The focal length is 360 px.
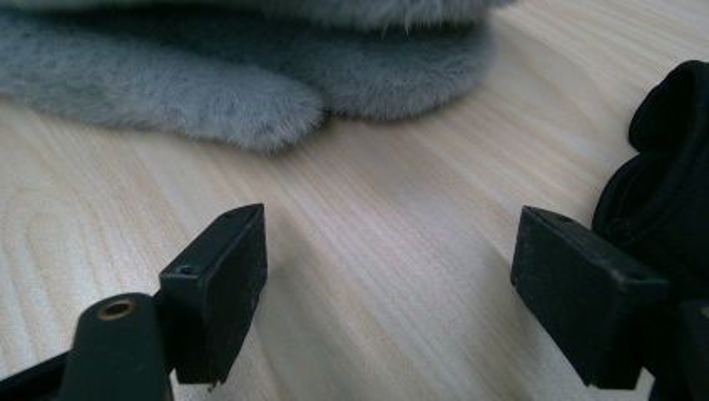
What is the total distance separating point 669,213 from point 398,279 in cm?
6.7

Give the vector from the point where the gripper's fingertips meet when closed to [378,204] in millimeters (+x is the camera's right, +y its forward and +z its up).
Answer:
(-1, 6, 5)

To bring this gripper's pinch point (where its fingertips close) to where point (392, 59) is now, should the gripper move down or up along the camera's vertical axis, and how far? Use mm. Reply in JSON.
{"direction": "up", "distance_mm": 56}

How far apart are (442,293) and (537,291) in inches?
1.18

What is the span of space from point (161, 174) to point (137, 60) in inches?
1.54

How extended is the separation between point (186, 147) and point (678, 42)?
0.21 metres

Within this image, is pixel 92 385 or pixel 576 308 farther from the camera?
pixel 576 308

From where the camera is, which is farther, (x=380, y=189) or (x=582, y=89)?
(x=582, y=89)

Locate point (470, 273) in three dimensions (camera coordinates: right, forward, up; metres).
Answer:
(0.034, 0.107, -0.021)

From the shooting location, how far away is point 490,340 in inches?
3.83

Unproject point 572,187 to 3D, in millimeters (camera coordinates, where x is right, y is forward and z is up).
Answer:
(73, 121, 4)

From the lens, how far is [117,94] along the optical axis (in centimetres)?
12.2

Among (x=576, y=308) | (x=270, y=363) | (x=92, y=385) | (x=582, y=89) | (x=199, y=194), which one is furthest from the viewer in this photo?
(x=582, y=89)

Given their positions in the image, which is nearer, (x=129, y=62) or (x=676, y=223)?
(x=676, y=223)

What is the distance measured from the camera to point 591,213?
11.5 centimetres

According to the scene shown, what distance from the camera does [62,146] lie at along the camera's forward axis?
13.0 cm

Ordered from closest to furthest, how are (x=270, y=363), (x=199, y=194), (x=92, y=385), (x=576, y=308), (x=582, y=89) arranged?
(x=92, y=385)
(x=576, y=308)
(x=270, y=363)
(x=199, y=194)
(x=582, y=89)

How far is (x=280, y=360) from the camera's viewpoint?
3.74 inches

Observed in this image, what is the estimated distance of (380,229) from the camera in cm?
11.3

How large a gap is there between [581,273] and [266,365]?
0.250 feet

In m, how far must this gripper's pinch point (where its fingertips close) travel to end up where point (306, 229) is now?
0.02

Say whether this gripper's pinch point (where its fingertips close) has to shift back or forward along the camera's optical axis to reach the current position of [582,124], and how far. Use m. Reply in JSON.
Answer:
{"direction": "forward", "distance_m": 0.022}

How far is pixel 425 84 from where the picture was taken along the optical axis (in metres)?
0.13

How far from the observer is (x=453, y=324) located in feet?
0.33

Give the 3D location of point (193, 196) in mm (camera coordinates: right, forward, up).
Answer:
(-53, 119, 1)

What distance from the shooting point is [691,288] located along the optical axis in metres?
0.08

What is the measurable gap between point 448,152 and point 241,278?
0.280 feet
